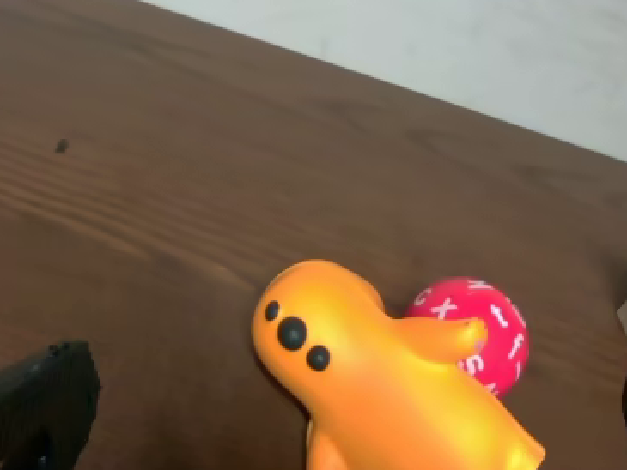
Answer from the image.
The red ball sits 19.1 cm from the gripper's fingertips.
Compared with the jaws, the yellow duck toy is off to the right.
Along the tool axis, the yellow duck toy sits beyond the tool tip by 8.1 cm.
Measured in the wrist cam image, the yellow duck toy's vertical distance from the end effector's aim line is 11.0 cm down.
